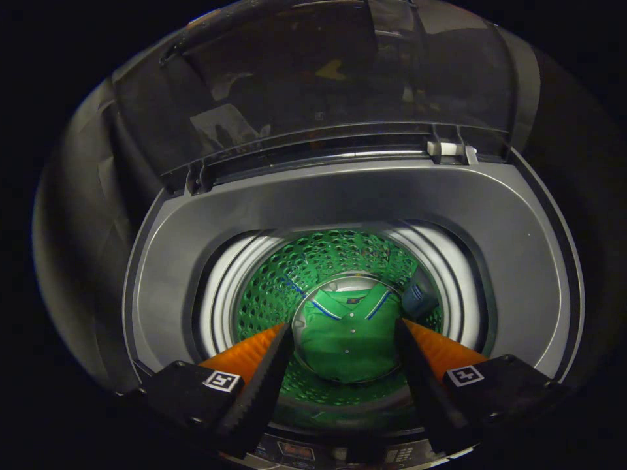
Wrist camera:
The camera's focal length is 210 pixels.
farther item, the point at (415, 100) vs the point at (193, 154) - the point at (193, 154)
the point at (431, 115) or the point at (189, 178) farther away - the point at (189, 178)
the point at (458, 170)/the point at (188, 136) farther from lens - the point at (188, 136)
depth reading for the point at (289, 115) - 15.3 cm
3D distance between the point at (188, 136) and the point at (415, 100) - 21.9 cm
